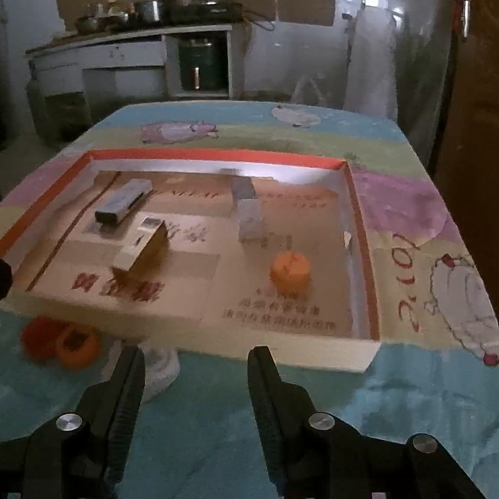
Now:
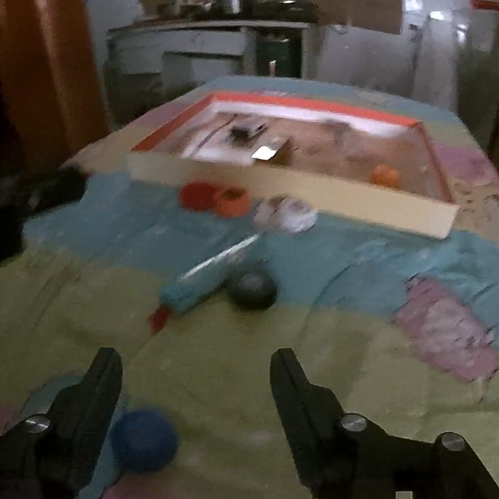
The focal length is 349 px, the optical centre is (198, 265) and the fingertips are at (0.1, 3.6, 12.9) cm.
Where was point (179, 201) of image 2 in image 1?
[22, 348]
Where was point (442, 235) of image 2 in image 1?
[362, 368]
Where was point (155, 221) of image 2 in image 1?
out of view
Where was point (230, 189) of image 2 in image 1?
[75, 331]
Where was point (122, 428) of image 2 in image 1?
out of view
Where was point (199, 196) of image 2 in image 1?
[39, 343]
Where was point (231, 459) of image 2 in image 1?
out of view
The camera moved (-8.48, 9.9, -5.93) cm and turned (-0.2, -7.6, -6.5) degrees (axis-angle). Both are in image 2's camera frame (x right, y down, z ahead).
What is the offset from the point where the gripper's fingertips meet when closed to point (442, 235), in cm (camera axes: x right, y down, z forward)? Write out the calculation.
Same point in image 1: (362, 368)
Lens distortion: too large to triangulate
Estimated depth ≈ 23.3 cm
Right of the camera ≈ 19.9 cm
Down from the camera ≈ -2.4 cm
Offset = (right, down, depth) - fingertips = (19.9, -2.4, 23.3) - (0.1, 3.6, 12.9) = (19.8, -6.0, 10.4) cm
If I closed now, would that point be between the fingertips? no
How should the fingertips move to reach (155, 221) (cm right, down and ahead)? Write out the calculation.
Same point in image 1: out of view, so can't triangulate
Estimated depth ≈ 28.2 cm
Right of the camera = (x - centre x) × depth / focal length = (155 - 198) × 28.2 / 349 = -3.5 cm
Down from the camera = (y - centre y) × depth / focal length = (221 - 265) × 28.2 / 349 = -3.6 cm
Offset = (right, down, depth) - fingertips = (-3.5, -3.6, 28.2) - (0.1, 3.6, 12.9) = (-3.6, -7.2, 15.3) cm
If I closed now, would that point be between the fingertips? no
